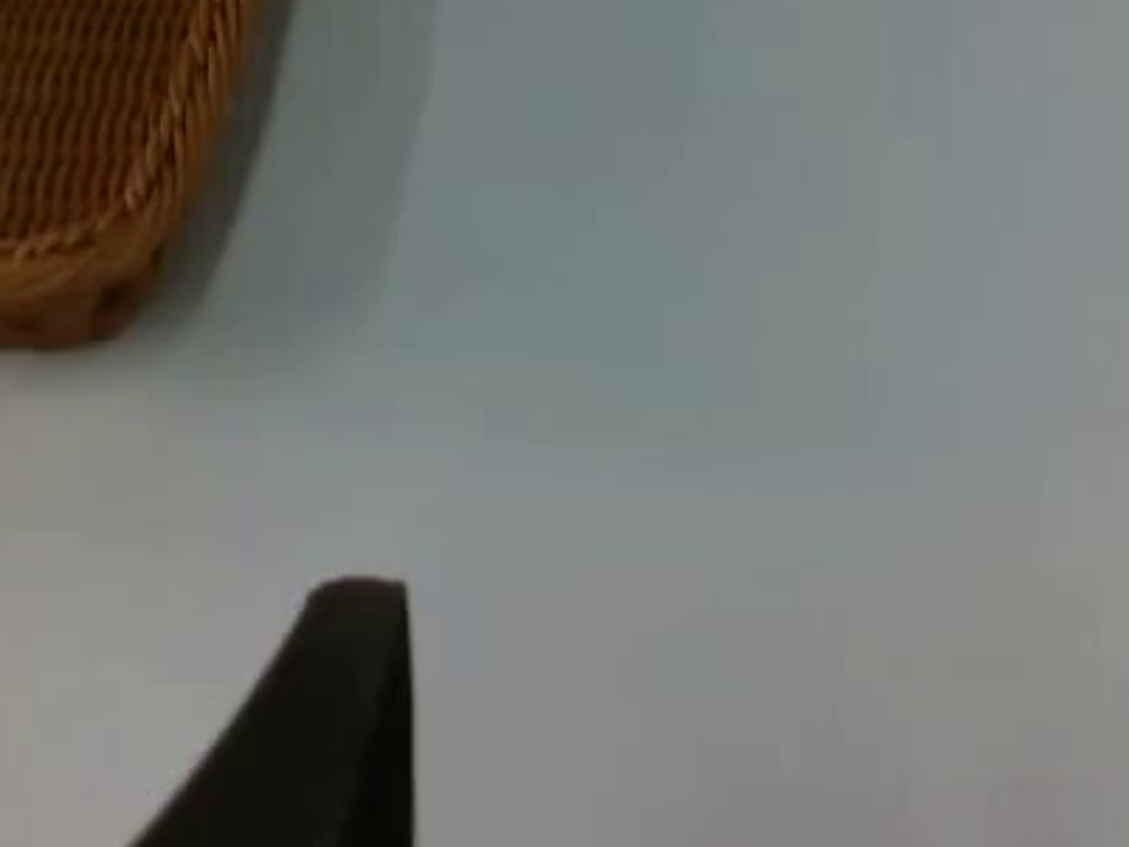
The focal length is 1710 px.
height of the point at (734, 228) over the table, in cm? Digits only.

0.0

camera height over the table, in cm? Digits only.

38.7

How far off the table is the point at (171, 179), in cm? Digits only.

5.3

